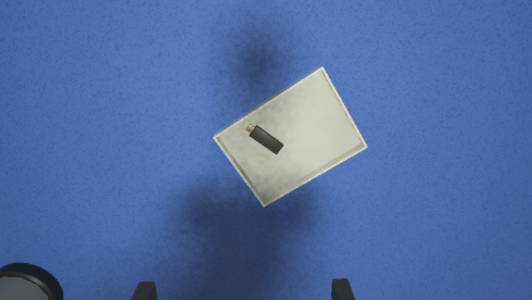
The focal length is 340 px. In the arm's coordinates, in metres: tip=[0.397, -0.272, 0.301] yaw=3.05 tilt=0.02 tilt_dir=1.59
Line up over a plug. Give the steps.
Plug: pixel (264, 138)
Spot straight below the gripper: (254, 135)
Gap right in the picture ≈ 0.009 m
Gap up in the picture ≈ -0.003 m
Picture right, in the arm's axes = (cos(yaw), sin(yaw)) = (cos(3.05), sin(3.05)) = (-0.996, 0.091)
Picture up, in the arm's axes = (-sin(yaw), cos(yaw)) = (-0.091, -0.996)
Move = gap right × picture right + gap up × picture up = 0.009 × (-0.996, 0.091) + (-0.003) × (-0.091, -0.996) = (-0.009, 0.004) m
Goal = tip + move = (0.397, -0.272) + (-0.009, 0.004) = (0.388, -0.268) m
Length of the move = √((-0.009)² + 0.004²) = 0.010 m
Lined up already (within 0.02 m)? 0.010 < 0.02, so yes
